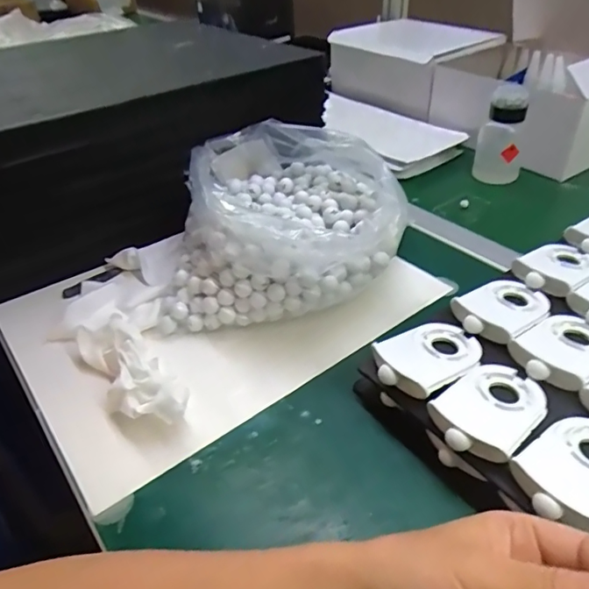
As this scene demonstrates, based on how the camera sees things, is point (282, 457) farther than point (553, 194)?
No

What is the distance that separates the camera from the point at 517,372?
1.229 ft

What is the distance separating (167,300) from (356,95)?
0.727 meters

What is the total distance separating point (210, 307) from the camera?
0.459 meters

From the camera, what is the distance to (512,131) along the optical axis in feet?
2.209

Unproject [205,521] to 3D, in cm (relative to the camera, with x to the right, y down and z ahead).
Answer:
(-5.9, 15.1, 33.4)

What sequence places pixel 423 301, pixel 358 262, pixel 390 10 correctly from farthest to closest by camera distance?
pixel 390 10 > pixel 423 301 > pixel 358 262

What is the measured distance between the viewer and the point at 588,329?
0.408 meters

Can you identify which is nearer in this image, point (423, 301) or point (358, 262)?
point (358, 262)

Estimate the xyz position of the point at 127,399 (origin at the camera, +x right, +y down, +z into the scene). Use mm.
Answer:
(-126, 79, 379)

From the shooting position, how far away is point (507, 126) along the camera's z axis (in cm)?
67.6

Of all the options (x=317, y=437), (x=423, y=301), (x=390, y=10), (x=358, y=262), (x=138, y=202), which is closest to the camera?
(x=317, y=437)

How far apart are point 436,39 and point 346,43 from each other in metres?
0.278

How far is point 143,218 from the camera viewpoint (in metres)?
0.570

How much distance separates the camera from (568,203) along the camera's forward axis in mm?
705

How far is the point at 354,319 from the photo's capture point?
47.0 centimetres

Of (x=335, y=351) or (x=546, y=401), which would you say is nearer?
(x=546, y=401)

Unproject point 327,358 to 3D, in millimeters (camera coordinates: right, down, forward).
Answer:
(29, 56, 442)

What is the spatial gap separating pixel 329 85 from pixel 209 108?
520mm

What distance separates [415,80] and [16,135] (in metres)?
0.791

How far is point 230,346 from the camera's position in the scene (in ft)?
1.478

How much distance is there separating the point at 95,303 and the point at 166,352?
0.100 meters
